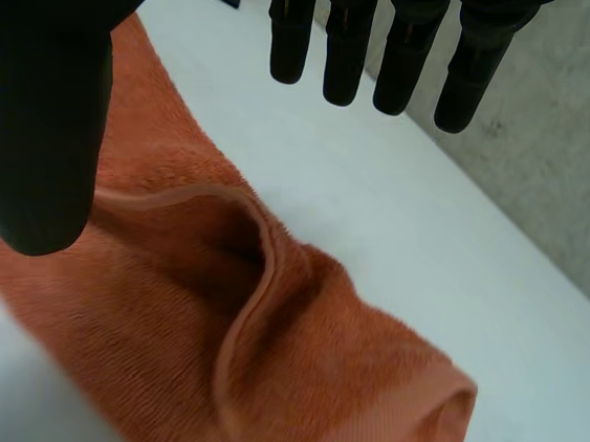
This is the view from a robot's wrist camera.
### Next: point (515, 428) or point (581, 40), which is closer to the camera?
point (515, 428)

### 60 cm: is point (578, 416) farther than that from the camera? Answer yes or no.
no

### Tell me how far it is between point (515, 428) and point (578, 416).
10.1 cm

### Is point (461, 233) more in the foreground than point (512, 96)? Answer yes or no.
yes

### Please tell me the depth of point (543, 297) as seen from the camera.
48.0 cm

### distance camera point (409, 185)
45.8 cm

